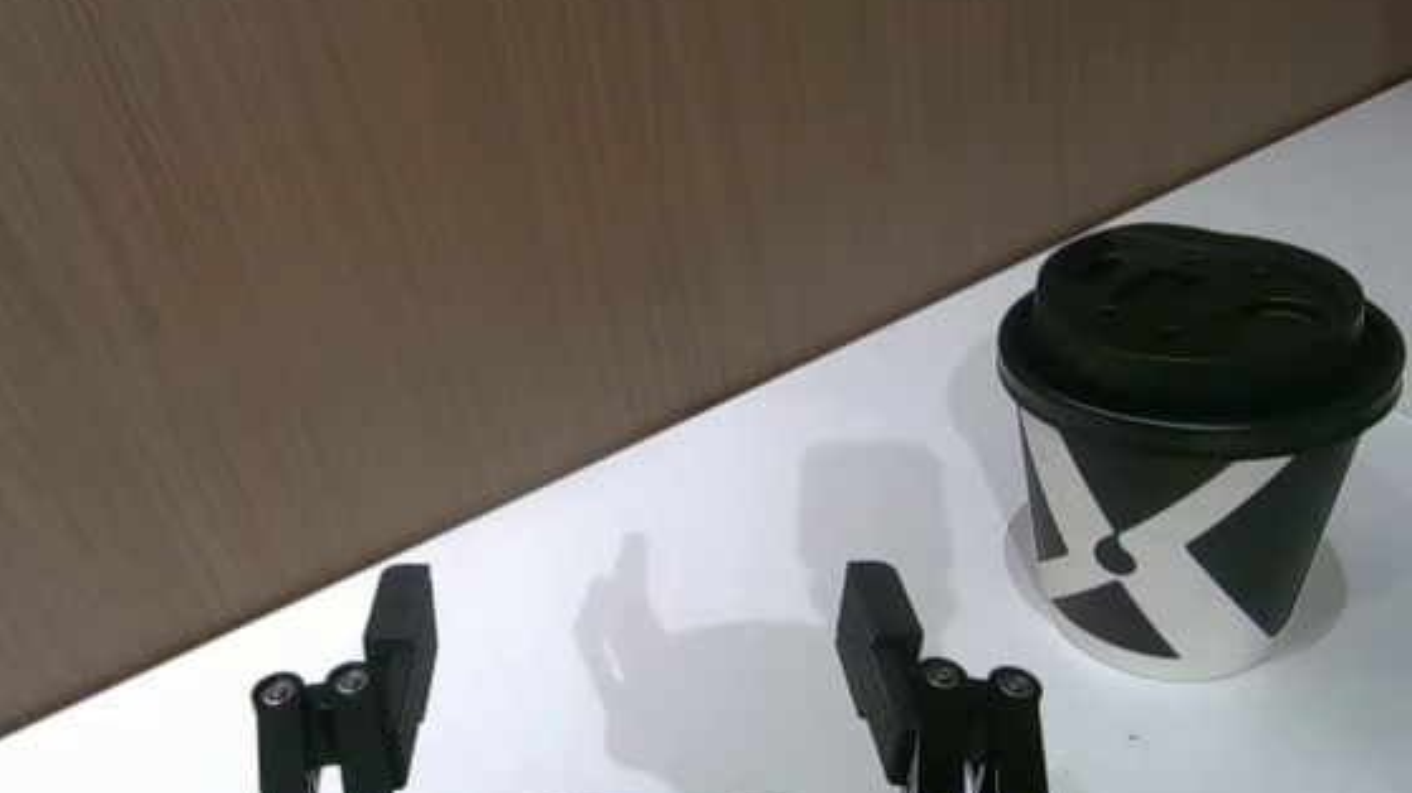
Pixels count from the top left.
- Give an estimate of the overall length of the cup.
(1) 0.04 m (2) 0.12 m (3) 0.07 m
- 2
